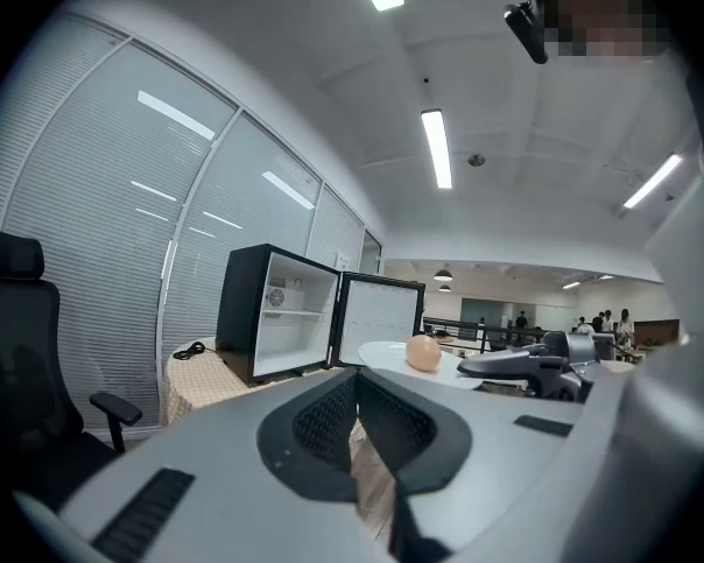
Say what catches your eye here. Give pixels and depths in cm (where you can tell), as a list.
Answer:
- egg (424,352): 19.4 cm
- plate (384,352)

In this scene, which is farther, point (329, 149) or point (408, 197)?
point (408, 197)

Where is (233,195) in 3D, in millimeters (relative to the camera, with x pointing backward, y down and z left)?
(-1037, -614, 832)

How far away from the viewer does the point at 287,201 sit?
57.73 inches

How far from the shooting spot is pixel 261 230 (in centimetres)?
128.0

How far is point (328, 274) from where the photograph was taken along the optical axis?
83.1 cm

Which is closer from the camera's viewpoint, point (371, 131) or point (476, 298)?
point (371, 131)

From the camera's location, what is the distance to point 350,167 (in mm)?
2268

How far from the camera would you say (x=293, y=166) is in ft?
4.785

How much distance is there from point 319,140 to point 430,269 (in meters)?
3.850

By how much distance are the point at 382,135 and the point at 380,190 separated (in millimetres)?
1052

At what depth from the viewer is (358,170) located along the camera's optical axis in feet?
8.075

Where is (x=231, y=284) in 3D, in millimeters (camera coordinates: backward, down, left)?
(-640, 13, 494)

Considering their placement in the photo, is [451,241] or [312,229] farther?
[451,241]

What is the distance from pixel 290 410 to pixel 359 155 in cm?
313.6

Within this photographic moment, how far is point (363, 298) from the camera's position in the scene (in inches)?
32.93

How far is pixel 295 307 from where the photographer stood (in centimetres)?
89.7

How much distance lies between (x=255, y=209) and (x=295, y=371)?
1.197m
